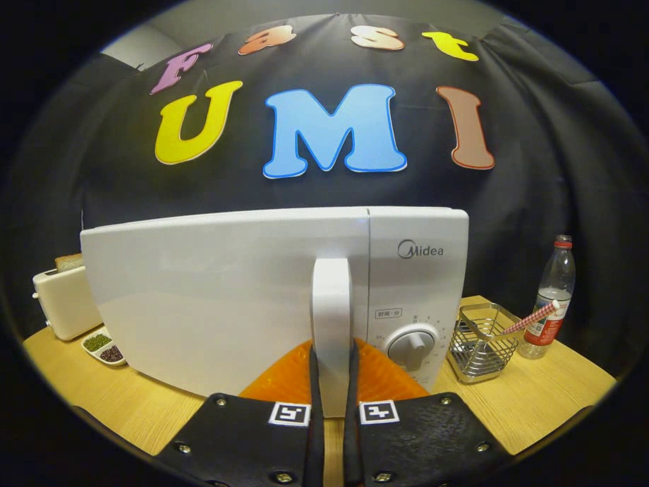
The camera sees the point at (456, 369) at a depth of 22.3 cm.
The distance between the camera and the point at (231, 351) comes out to 15.2 cm.
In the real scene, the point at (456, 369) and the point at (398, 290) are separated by 21.7 cm, point to point.
